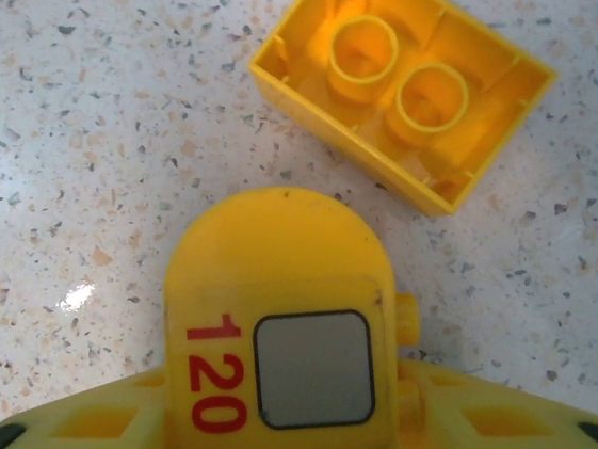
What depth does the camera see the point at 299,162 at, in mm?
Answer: Close to 101 millimetres.
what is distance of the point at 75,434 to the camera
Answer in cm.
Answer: Approximately 6.6 centimetres.
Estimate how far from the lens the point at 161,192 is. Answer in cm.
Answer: 10.3 centimetres.
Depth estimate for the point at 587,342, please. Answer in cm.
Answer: The depth is 9.6 centimetres.
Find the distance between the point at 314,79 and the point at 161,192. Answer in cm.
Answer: Just about 4.6 centimetres.
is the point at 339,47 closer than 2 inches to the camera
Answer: No.
